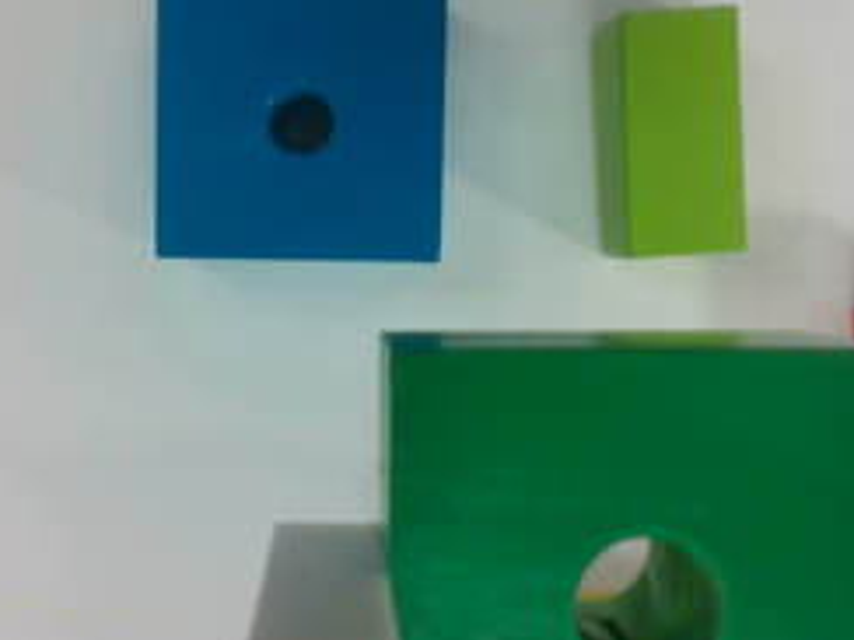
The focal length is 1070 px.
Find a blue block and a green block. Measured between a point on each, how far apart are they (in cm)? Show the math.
Blue block: pixel (306, 82), depth ~ 26.0 cm
Green block: pixel (666, 64), depth ~ 26.1 cm
Gap in the image plane ~ 8.7 cm
Depth gap = 26.1 - 26.0 = 0.1 cm
Total distance = sqrt(gap in the image plane**2 + depth gap**2) = sqrt(8.7**2 + 0.1**2) = 8.7 cm
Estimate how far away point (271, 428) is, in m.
0.293
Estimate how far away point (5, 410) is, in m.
0.292
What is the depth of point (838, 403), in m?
0.117
